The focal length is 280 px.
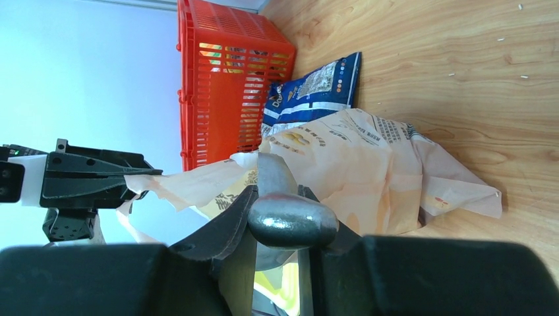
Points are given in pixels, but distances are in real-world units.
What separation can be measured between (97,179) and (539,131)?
1.355 ft

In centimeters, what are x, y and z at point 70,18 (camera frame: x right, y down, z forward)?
(-60.0, -40.2, 81.6)

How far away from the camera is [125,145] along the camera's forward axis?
3.005ft

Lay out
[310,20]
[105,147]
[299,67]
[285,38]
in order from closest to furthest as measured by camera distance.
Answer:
[310,20] → [299,67] → [285,38] → [105,147]

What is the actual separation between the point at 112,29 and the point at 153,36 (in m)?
0.117

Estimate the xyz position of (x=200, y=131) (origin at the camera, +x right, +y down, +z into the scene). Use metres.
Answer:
(-0.175, -0.056, 0.653)

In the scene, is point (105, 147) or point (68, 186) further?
point (105, 147)

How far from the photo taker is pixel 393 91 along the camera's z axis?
35.3 cm

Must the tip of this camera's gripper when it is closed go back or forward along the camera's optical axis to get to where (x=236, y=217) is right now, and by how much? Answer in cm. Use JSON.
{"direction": "back", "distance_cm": 5.3}

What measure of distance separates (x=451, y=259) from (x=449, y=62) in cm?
30.9

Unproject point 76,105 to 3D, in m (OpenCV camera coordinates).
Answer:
(-0.610, -0.155, 0.853)

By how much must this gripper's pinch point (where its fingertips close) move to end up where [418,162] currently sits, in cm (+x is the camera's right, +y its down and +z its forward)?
(12.9, -1.2, 9.5)

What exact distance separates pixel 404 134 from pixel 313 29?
374 mm

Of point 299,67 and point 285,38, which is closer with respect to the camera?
point 299,67

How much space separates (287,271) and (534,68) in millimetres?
400

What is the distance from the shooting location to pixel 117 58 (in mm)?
870

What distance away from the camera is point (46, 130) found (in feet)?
2.752

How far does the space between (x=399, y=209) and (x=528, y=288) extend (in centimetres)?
23.4

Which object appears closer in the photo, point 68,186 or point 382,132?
point 382,132

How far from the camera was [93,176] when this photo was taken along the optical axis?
12.43 inches

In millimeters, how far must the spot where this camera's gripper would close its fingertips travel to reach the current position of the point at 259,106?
540

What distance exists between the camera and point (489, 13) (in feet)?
0.794

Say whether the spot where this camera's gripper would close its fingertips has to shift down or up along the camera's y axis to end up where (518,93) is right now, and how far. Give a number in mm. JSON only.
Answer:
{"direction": "up", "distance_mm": 68}

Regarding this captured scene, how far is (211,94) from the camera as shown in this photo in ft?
1.983

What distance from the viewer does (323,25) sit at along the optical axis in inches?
20.12

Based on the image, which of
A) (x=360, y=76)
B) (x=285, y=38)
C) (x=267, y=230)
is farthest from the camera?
(x=285, y=38)

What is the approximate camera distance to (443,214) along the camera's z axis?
0.956 feet
